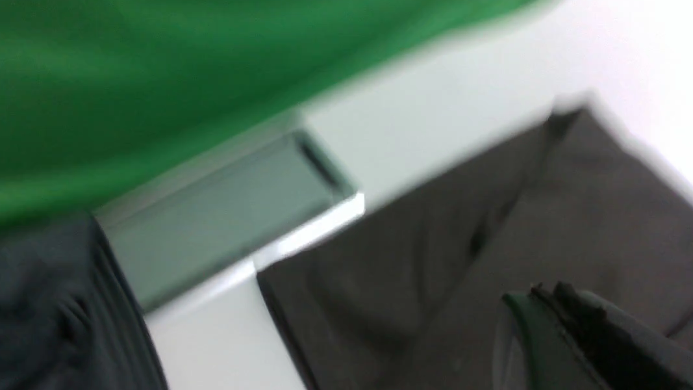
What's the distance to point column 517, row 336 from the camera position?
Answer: 10.2cm
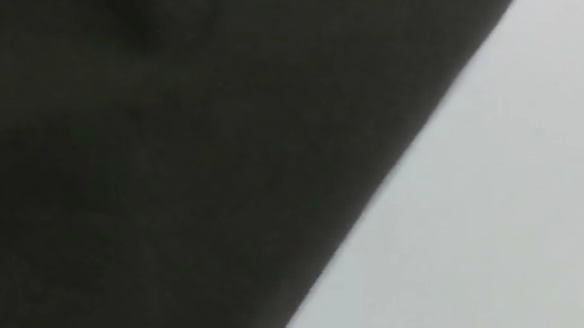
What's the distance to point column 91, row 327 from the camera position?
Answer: 23.8cm
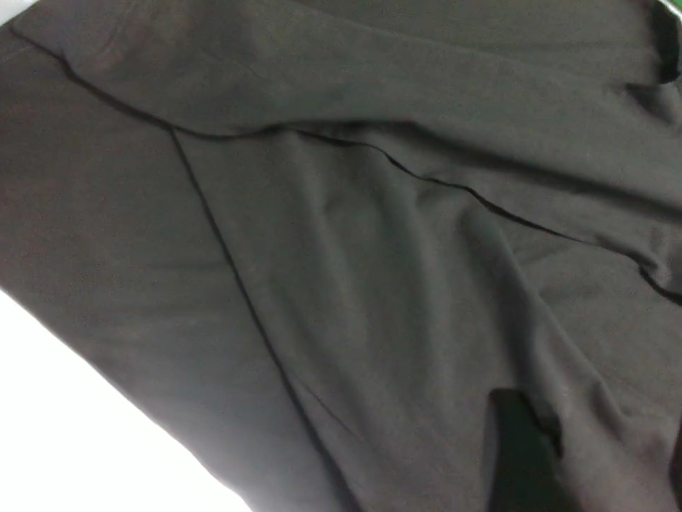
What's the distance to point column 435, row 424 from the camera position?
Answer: 36.3cm
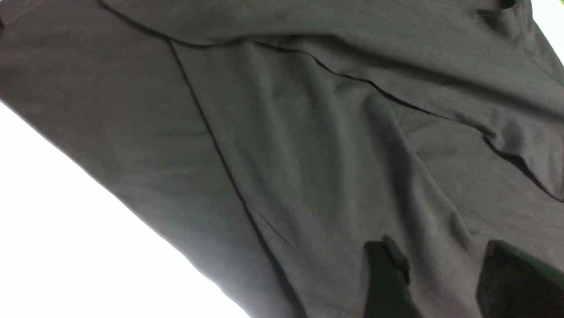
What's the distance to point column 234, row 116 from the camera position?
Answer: 36.6cm
